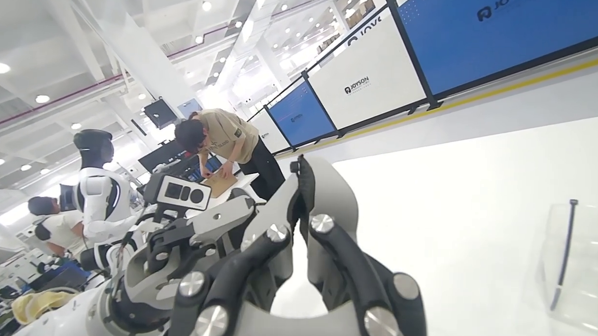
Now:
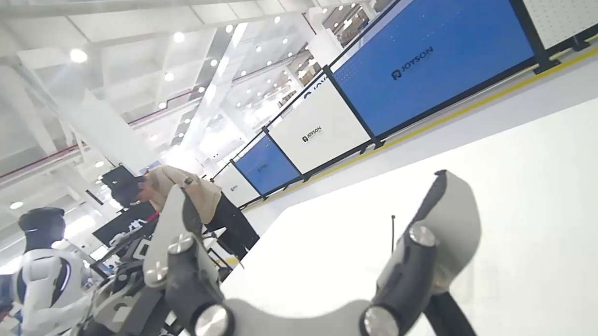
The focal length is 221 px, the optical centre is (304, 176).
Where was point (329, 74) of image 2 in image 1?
[393, 7]
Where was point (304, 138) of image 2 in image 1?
[346, 89]
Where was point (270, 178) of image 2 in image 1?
[302, 130]
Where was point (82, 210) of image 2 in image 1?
[129, 138]
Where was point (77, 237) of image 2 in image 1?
[126, 162]
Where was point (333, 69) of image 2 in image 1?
[399, 2]
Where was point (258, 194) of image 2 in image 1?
[288, 145]
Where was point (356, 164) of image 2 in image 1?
[402, 126]
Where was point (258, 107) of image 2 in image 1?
[295, 51]
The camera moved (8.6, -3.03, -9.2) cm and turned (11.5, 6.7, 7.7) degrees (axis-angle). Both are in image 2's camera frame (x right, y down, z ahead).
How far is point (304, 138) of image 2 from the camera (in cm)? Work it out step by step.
Same point in image 1: (346, 89)
Lens distortion: small
Corrected for the turn = (346, 89) rotated by (-11.5, -6.7, -7.7) degrees = (310, 135)
Shift in x = 310 - 304 = 6 px, too small to triangulate
Depth by eye ≈ 303.0 cm
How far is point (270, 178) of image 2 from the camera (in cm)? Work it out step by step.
Same point in image 1: (302, 130)
Lens distortion: small
Corrected for the turn = (302, 130) rotated by (-11.5, -6.7, -7.7) degrees = (273, 177)
Shift in x = 273 - 270 = 3 px, too small to triangulate
Depth by eye ≈ 379.8 cm
